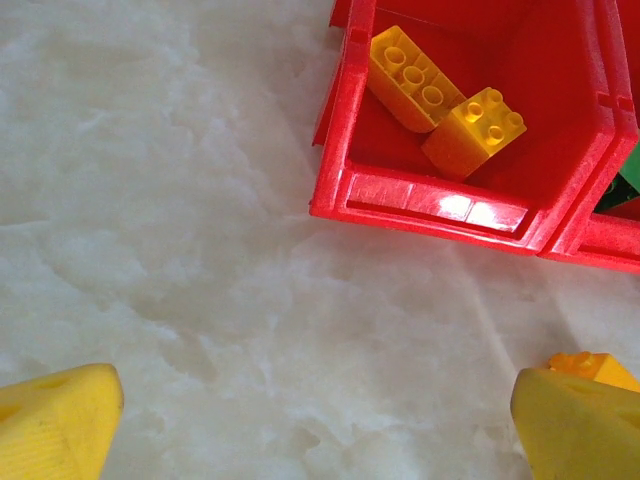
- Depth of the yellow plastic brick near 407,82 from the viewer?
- Depth: 22.1 cm.
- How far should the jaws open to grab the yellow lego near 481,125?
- I'd put it at 3.1 cm.
